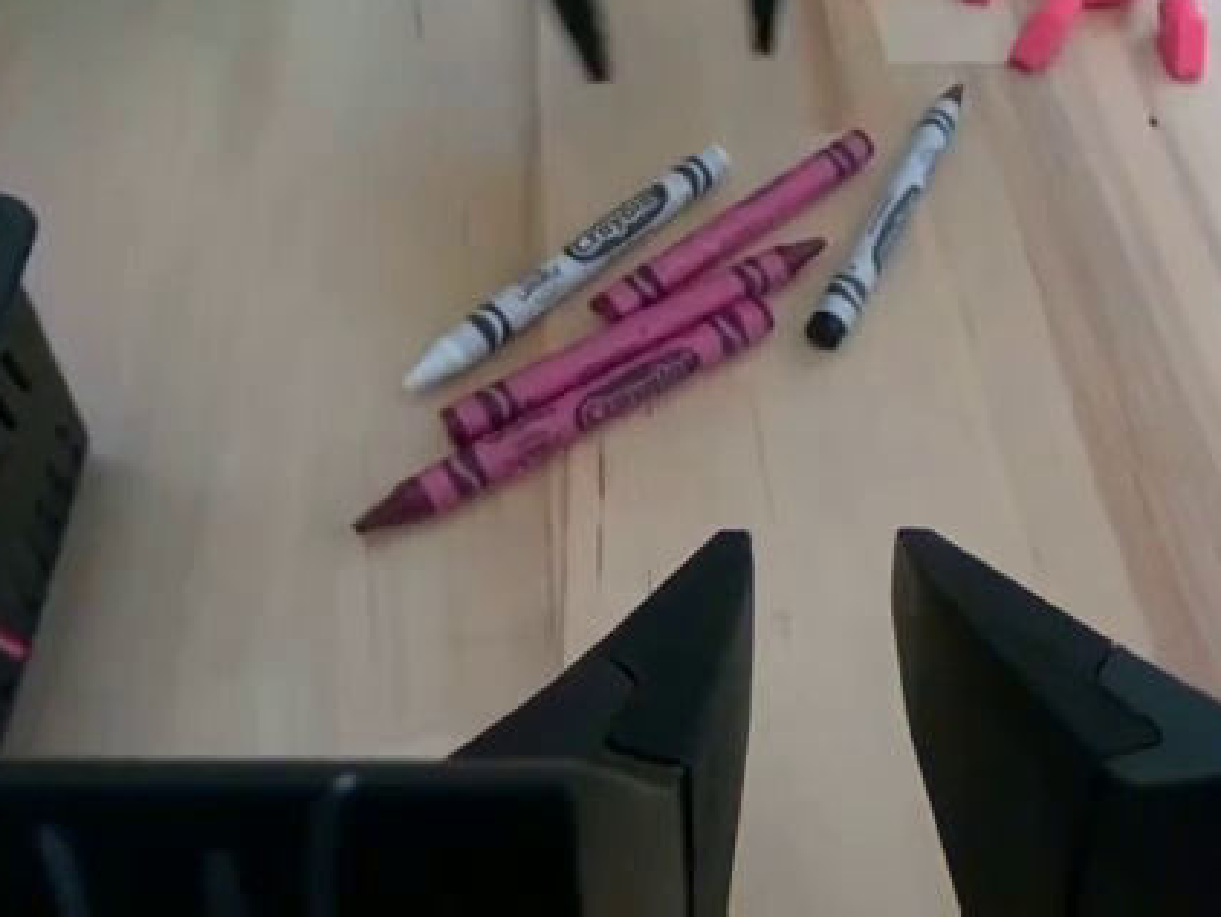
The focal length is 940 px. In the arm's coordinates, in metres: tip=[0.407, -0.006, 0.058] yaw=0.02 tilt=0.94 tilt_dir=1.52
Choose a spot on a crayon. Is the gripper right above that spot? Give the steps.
Crayon: pixel (643, 212)
Going straight down, the gripper lands at: (771, 710)
Gap right in the picture ~ -0.028 m
Gap up in the picture ~ 0.108 m
Picture right, in the arm's axes = (cos(yaw), sin(yaw)) = (cos(0.02), sin(0.02)) = (1.000, 0.020)
Picture up, in the arm's axes = (-sin(yaw), cos(yaw)) = (-0.020, 1.000)
Move = gap right * picture right + gap up * picture up = -0.028 * (1.000, 0.020) + 0.108 * (-0.020, 1.000) = (-0.030, 0.107) m
Target = tip + move = (0.407, -0.006) + (-0.030, 0.107) = (0.377, 0.101) m
Distance to move = sqrt((-0.030)**2 + 0.107**2) = 0.111 m
Lined up (within 0.02 m)? 0.111 >= 0.02, so no
